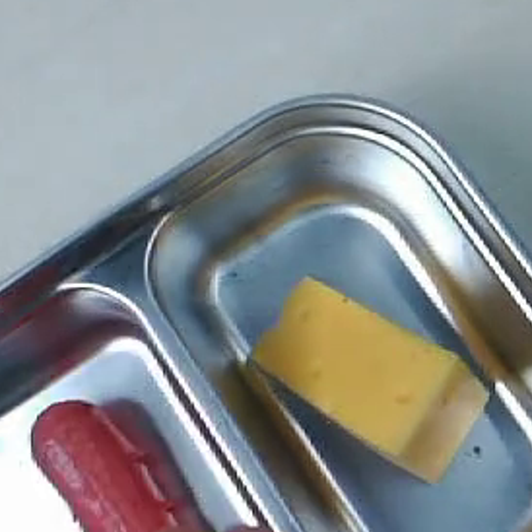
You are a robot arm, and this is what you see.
**Question:** After turning the printed photo 180 degrees, which side of the yellow cheese is the sausage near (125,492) on, right or left?
**Answer:** right

**Question:** If a robot misplaced the sausage onto the yellow cheese's location, which direction in the image fixes it, right or left?
**Answer:** left

